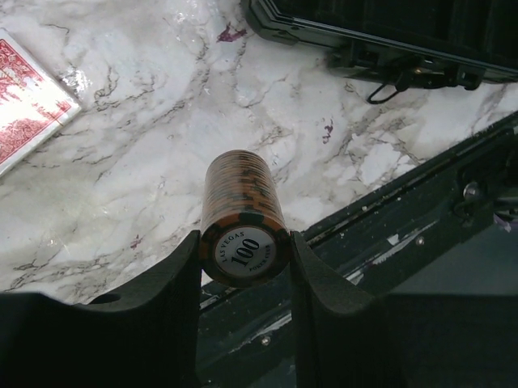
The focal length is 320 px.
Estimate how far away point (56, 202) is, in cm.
25.9
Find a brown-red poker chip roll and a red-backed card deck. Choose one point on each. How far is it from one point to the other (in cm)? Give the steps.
Brown-red poker chip roll: at (245, 246), depth ≈ 13.4 cm
Red-backed card deck: at (36, 107), depth ≈ 22.2 cm
Gap in the image plane ≈ 17.4 cm
Depth gap = 22.2 - 13.4 = 8.8 cm
Distance = √(gap in the image plane² + depth gap²) = √(17.4² + 8.8²) = 19.5 cm
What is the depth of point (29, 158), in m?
0.244
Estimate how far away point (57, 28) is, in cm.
22.9
